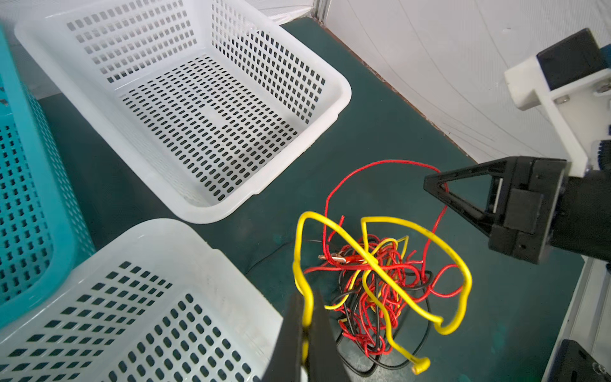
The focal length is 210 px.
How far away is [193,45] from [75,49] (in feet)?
0.565

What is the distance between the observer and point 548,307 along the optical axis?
0.311 m

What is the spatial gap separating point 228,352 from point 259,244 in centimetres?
11.2

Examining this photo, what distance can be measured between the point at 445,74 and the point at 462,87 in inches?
1.63

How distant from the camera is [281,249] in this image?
0.291 m

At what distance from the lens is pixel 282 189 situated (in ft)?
1.077

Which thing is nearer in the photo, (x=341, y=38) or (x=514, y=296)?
(x=514, y=296)

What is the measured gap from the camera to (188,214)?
7.43 inches

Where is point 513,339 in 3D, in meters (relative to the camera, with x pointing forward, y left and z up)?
(0.285, -0.283, -0.195)

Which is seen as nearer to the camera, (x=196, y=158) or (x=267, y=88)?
(x=196, y=158)

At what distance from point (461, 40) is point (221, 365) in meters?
0.590

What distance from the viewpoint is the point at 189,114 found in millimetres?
351

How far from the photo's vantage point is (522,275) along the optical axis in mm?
326

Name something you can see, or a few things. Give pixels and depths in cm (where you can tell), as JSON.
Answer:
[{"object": "thick yellow cable", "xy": [344, 237]}, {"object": "small copper clip", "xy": [335, 258], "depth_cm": 27.5}]

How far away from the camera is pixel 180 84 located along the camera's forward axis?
37.5 cm

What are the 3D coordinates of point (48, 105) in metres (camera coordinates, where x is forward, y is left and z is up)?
(0.329, 0.392, 0.112)

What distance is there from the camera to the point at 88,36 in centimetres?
29.7

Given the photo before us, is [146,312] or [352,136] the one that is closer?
[146,312]
